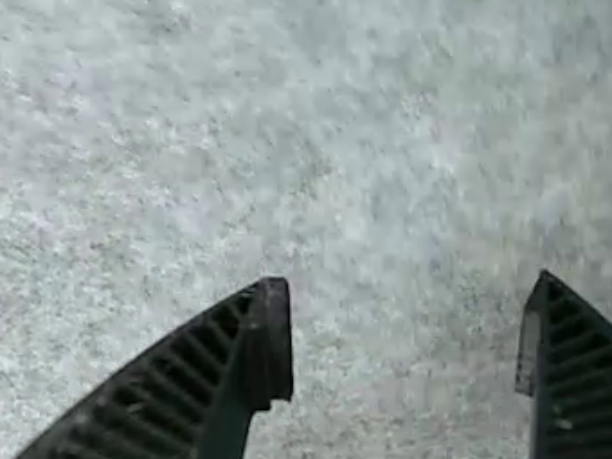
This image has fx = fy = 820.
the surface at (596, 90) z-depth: 8 in.
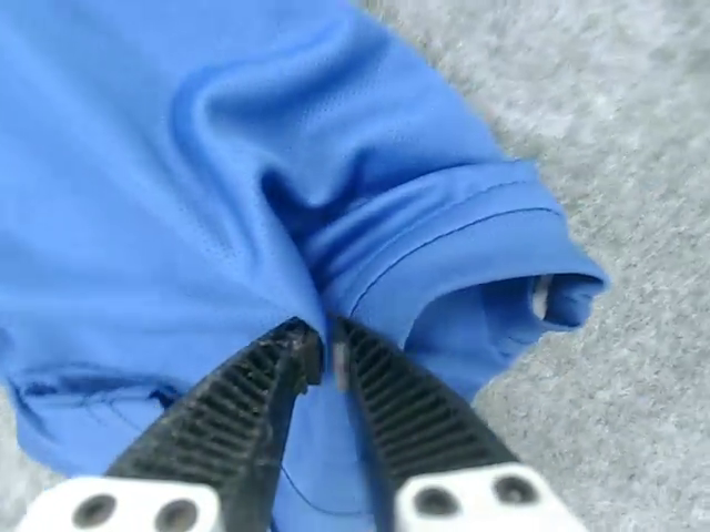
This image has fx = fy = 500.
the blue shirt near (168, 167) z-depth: 5 in.
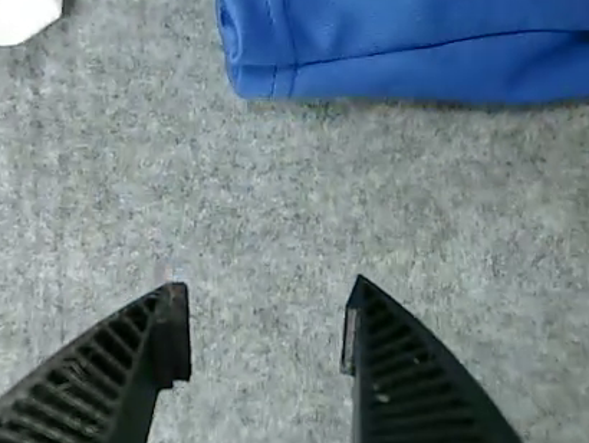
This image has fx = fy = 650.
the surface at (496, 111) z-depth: 8 in.
